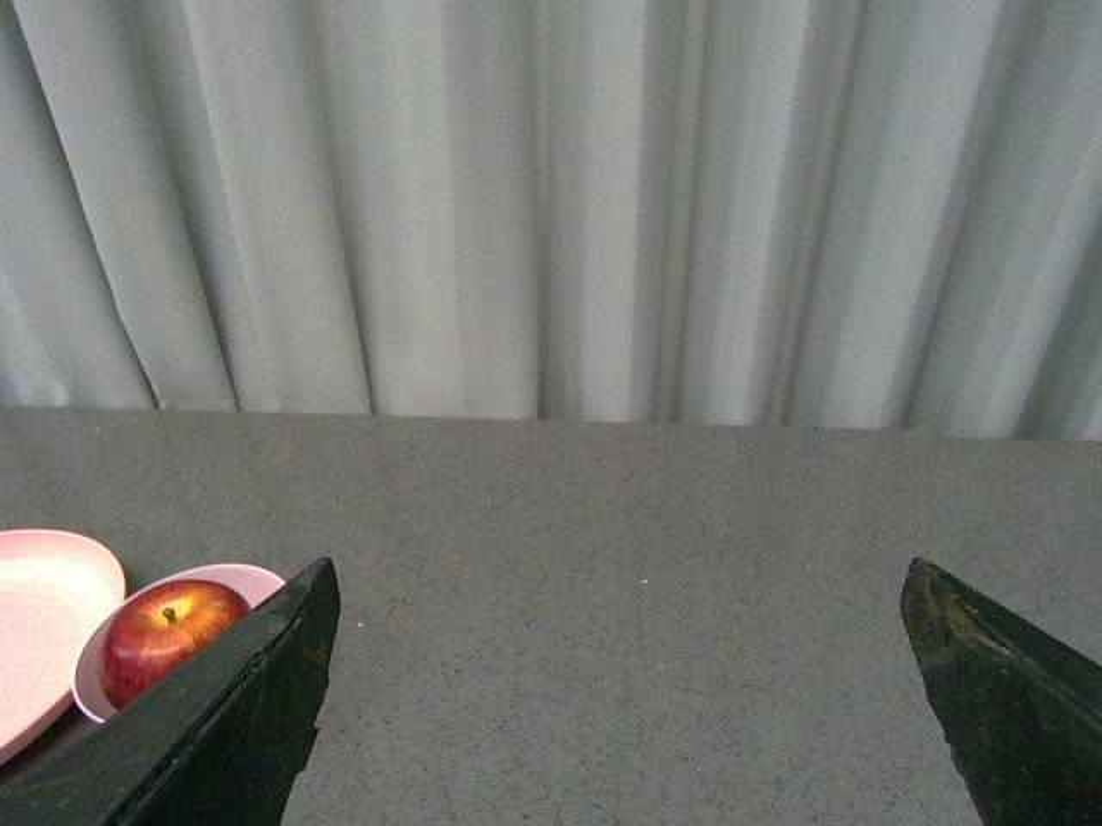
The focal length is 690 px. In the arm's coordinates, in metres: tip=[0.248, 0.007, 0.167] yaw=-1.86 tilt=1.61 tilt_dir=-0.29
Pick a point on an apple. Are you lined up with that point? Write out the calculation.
Apple: pixel (169, 639)
Spot straight below the gripper: below the picture
Offset right in the picture ~ -0.219 m
Offset up in the picture ~ 0.189 m
Picture right, in the arm's axes = (cos(yaw), sin(yaw)) = (cos(-1.86), sin(-1.86)) = (-0.285, -0.958)
Picture up, in the arm's axes = (-sin(yaw), cos(yaw)) = (0.958, -0.285)
Move = offset right * picture right + offset up * picture up = -0.219 * (-0.285, -0.958) + 0.189 * (0.958, -0.285) = (0.243, 0.156) m
New position = tip + move = (0.248, 0.007) + (0.243, 0.156) = (0.491, 0.163) m
Length of the move = sqrt(0.243**2 + 0.156**2) = 0.289 m
Lined up (within 0.02 m)? 0.289 >= 0.02, so no
